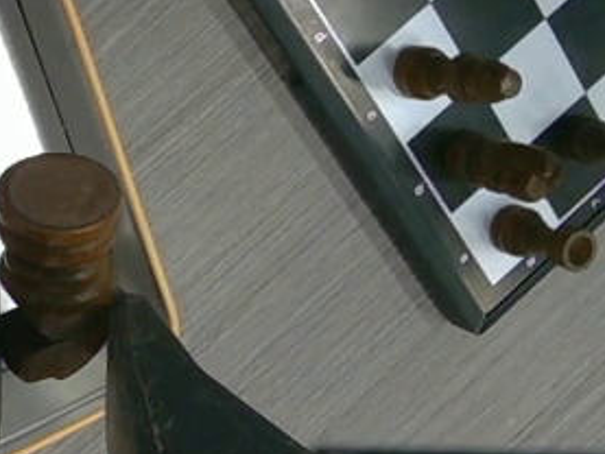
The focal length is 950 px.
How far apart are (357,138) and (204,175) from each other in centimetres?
4.9

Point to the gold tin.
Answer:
[55, 25]

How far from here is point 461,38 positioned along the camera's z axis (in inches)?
12.63

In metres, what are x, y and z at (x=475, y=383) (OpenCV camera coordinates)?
(0.061, 0.058, 0.379)

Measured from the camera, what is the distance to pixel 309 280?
334 millimetres

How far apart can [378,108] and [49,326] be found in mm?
196

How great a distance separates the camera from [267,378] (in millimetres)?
335

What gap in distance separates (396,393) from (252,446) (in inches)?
11.13

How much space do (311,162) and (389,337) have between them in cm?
7.3

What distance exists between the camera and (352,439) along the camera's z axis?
1.176 feet

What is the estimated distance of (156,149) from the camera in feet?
0.968

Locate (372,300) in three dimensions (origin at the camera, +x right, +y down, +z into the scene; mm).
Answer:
(22, 25, 348)

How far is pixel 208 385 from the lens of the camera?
0.333 feet

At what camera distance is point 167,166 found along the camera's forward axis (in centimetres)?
29.8

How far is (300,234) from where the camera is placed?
0.328m
